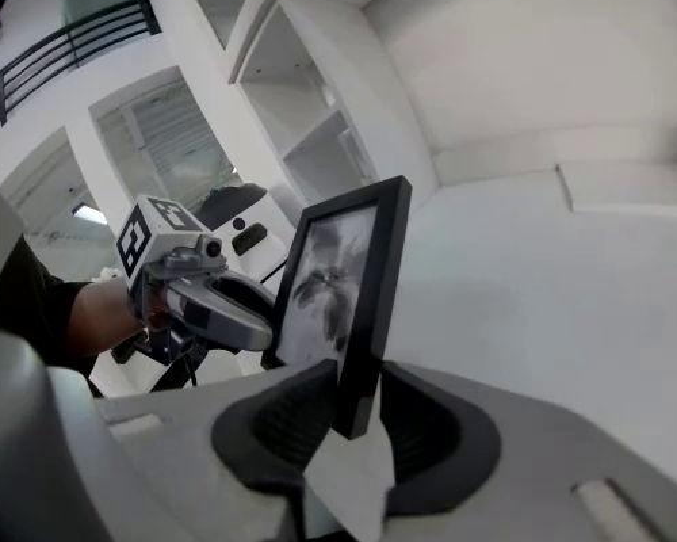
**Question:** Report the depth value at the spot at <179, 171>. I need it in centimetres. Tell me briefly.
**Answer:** It's 341.5 cm away.

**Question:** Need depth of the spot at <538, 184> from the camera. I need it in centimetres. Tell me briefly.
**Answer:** The spot at <538, 184> sits about 25.8 cm away.

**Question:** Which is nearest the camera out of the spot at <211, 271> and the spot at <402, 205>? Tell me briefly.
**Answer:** Looks like the spot at <402, 205>.

